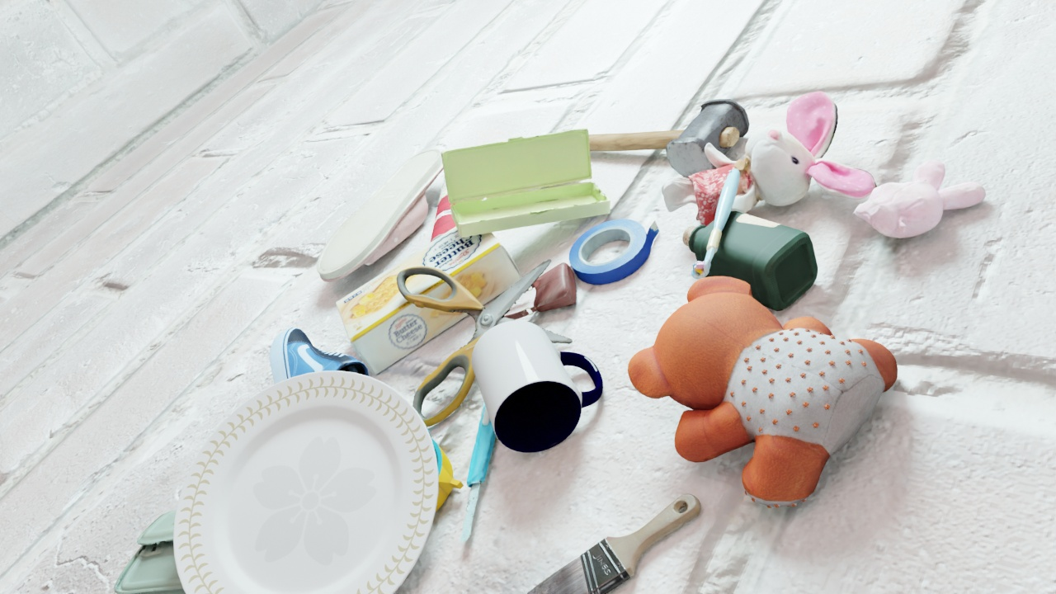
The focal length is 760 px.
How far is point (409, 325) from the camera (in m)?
0.874
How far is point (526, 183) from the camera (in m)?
0.885
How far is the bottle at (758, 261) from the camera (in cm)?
70.6
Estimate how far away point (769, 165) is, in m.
0.731
